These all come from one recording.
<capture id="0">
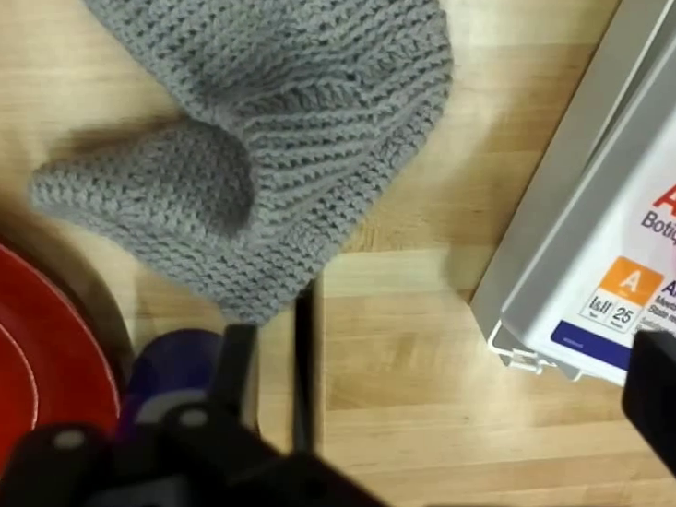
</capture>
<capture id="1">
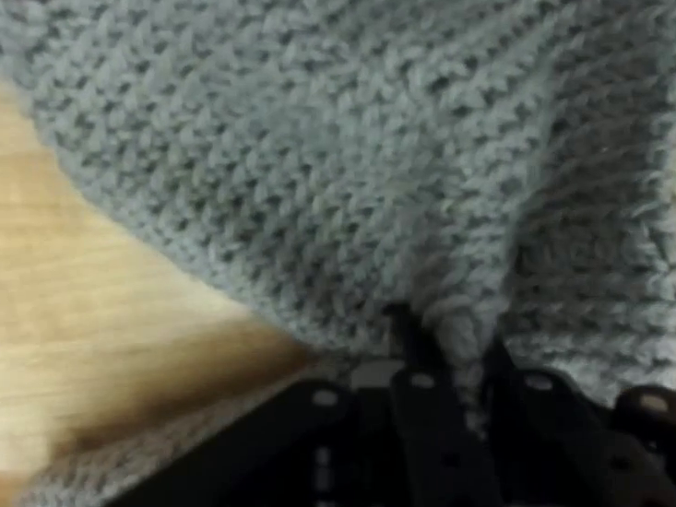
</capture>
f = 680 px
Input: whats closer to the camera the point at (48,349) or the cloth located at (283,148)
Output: the cloth located at (283,148)
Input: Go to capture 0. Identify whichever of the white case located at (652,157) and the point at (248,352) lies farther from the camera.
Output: the white case located at (652,157)
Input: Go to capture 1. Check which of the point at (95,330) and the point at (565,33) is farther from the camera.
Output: the point at (95,330)
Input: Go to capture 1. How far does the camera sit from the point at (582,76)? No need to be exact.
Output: 149 millimetres
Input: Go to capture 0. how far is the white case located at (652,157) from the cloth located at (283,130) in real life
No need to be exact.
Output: 152 millimetres
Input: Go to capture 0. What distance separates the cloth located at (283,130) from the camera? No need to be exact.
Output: 268 millimetres
